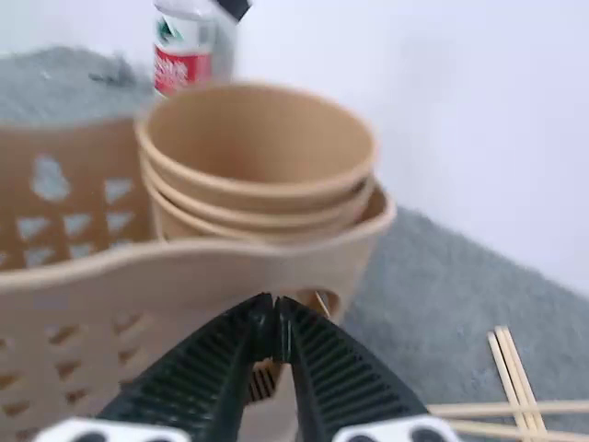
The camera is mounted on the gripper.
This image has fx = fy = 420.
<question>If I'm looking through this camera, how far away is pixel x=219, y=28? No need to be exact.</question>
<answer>About 0.50 m</answer>
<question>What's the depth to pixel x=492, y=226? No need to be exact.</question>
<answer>About 0.43 m</answer>
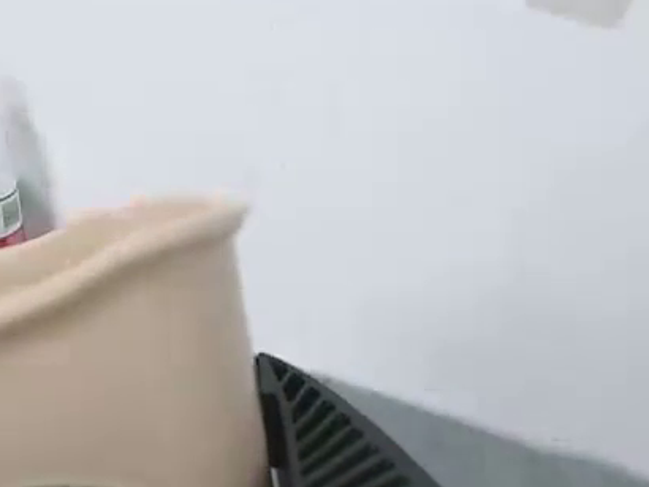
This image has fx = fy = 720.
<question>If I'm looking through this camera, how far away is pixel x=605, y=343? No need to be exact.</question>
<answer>About 0.57 m</answer>
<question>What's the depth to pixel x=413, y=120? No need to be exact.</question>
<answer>About 0.54 m</answer>
